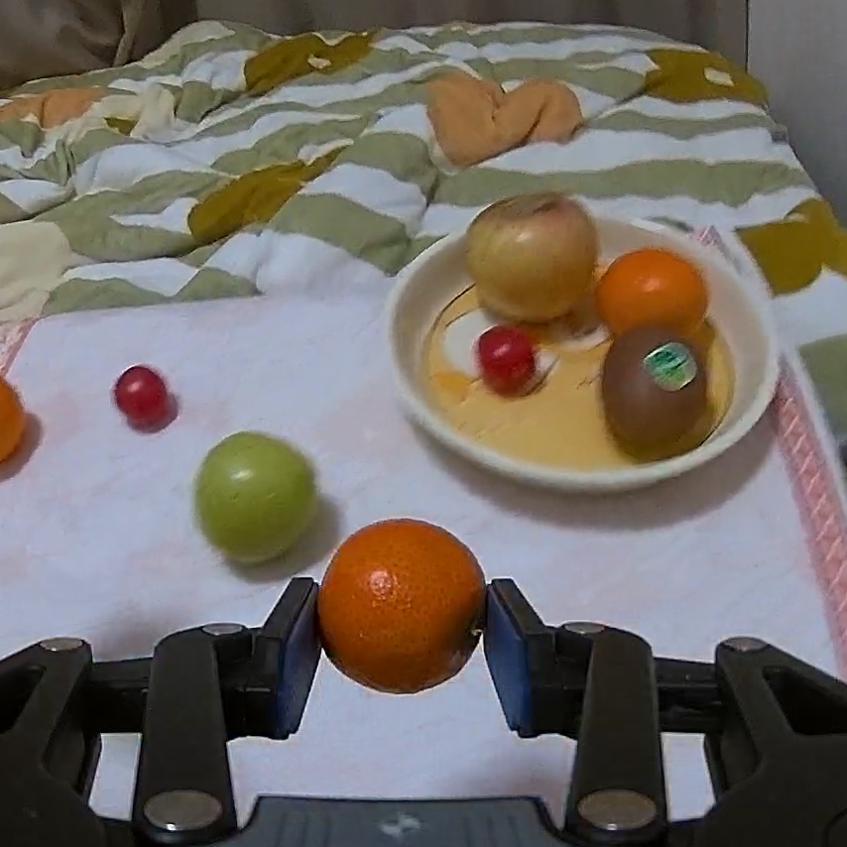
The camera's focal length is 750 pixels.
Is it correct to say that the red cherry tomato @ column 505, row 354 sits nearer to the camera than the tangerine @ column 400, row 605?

no

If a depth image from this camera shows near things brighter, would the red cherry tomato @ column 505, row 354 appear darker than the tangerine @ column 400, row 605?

yes

